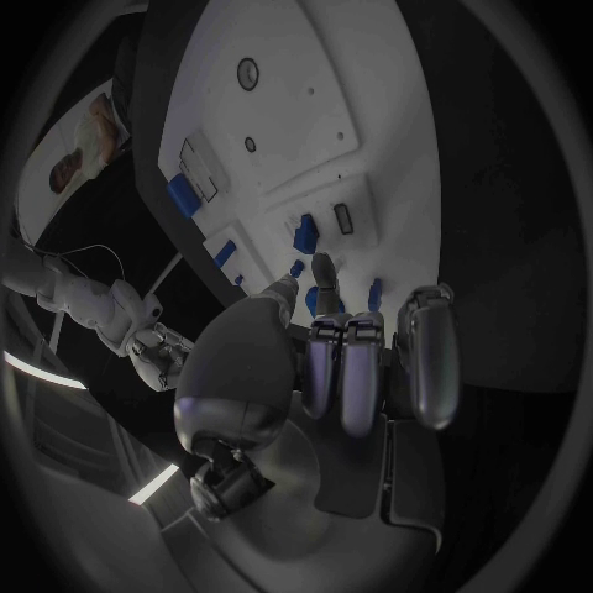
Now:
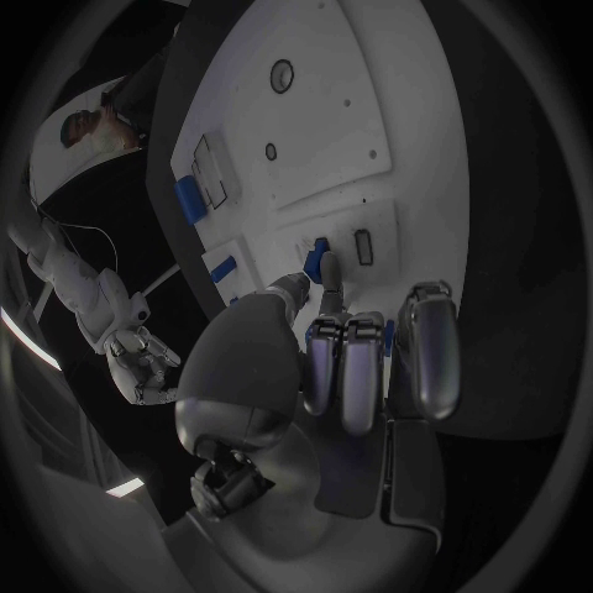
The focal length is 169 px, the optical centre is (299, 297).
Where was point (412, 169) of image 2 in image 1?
[379, 143]
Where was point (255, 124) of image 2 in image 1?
[232, 121]
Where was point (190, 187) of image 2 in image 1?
[182, 184]
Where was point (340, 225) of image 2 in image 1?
[320, 202]
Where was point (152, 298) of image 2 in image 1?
[163, 289]
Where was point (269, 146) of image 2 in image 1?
[248, 139]
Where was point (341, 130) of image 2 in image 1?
[309, 117]
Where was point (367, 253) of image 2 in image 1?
[347, 224]
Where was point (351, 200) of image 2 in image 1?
[328, 178]
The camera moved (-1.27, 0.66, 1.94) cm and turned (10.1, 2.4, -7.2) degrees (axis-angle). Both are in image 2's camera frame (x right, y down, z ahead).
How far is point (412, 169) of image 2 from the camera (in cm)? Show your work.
Same point in image 1: (379, 143)
Lens distortion: too large to triangulate
Depth ≈ 7.8 cm
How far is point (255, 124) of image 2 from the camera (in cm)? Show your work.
Same point in image 1: (232, 121)
Lens distortion: too large to triangulate
Depth ≈ 11.3 cm
